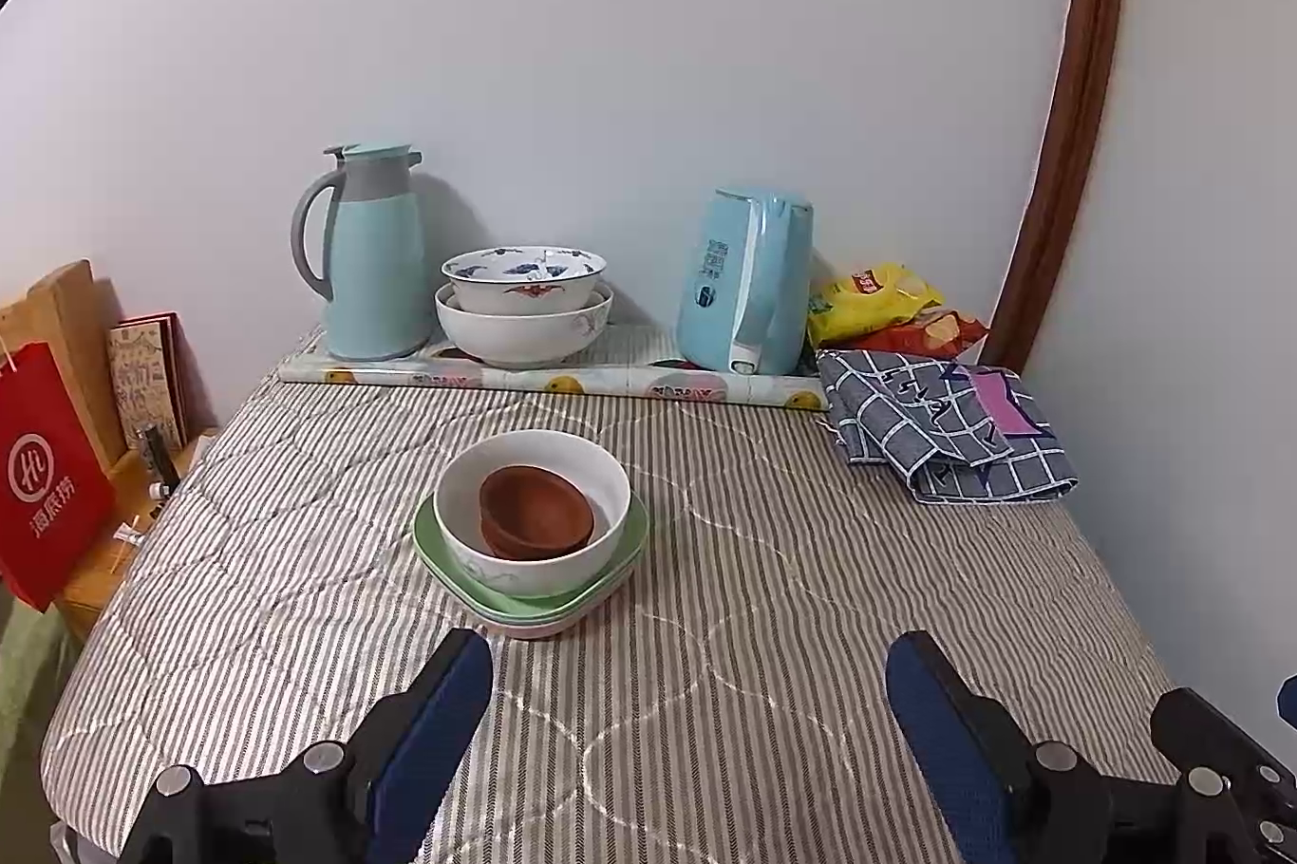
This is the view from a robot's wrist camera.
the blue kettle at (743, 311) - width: 0.127 m
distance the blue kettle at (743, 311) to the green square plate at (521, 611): 0.354 m
